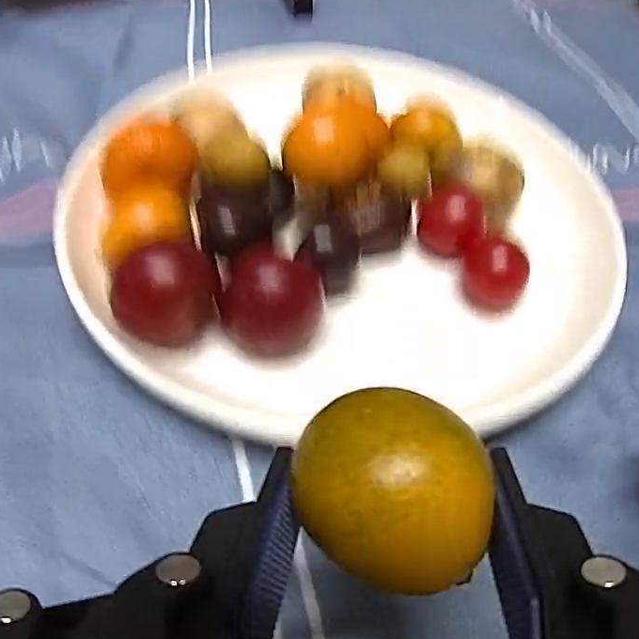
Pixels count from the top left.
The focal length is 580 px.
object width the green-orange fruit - 3.9 centimetres
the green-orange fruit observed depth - 9.2 centimetres
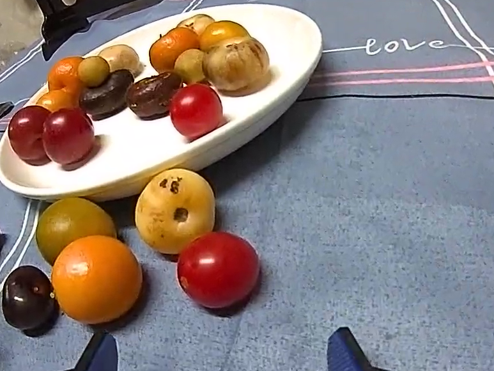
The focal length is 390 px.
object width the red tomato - 3.0 centimetres
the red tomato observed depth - 14.3 centimetres
